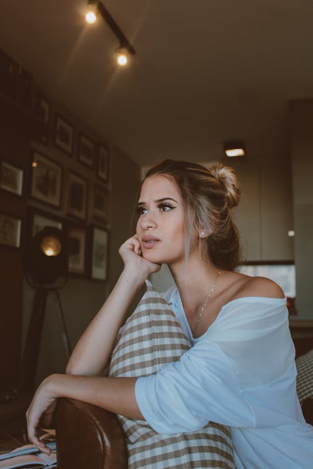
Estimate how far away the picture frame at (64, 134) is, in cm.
437.5
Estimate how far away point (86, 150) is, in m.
4.80
